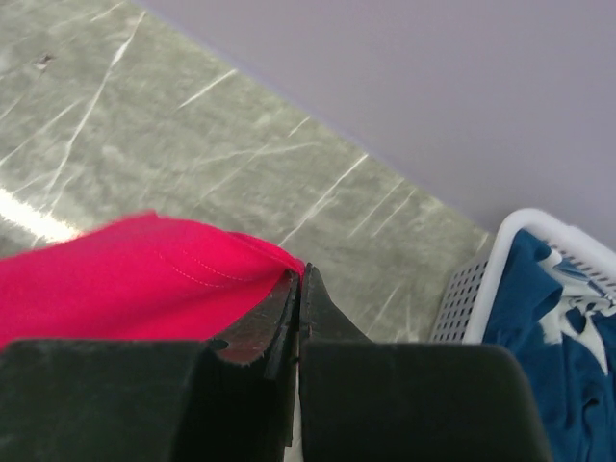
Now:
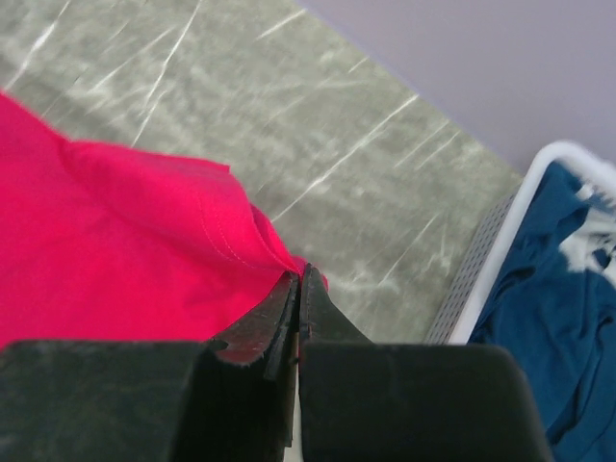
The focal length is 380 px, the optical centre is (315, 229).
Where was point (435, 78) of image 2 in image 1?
[384, 138]
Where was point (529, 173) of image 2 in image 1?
[495, 249]
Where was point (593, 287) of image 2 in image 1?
[572, 361]
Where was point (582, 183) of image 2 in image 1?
[551, 247]
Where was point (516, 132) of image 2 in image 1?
[475, 190]
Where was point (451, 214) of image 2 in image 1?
[414, 282]
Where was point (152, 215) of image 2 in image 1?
hidden
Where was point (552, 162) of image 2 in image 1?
[521, 230]
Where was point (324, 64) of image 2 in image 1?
[261, 129]
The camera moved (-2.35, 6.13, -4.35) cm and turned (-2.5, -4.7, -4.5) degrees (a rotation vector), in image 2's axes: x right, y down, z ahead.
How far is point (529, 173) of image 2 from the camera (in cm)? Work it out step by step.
In image 1: (495, 249)
Lens distortion: small
Corrected for the turn = (495, 249) rotated by (2.5, 4.7, 4.5) degrees = (533, 249)
Disparity in y = 249 - 173 = 76 px
Pixels from centre = 249 - 229 = 20 px
Depth = (focal length · move down - pixels from centre · move ahead) / disparity = (380 · 6.13 - 20 · (-4.35)) / 76 = (2329.4 - (-87)) / 76 = 2416.4 / 76 = 31.8 cm
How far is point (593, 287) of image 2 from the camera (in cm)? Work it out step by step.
In image 1: (572, 361)
Lens distortion: small
Corrected for the turn = (572, 361) rotated by (2.5, 4.7, 4.5) degrees = (604, 372)
Disparity in y = 372 - 287 = 85 px
Pixels from centre = 372 - 229 = 143 px
Depth = (focal length · move down - pixels from centre · move ahead) / disparity = (380 · 6.13 - 143 · (-4.35)) / 85 = (2329.4 - (-622.05)) / 85 = 2951.45 / 85 = 34.7 cm
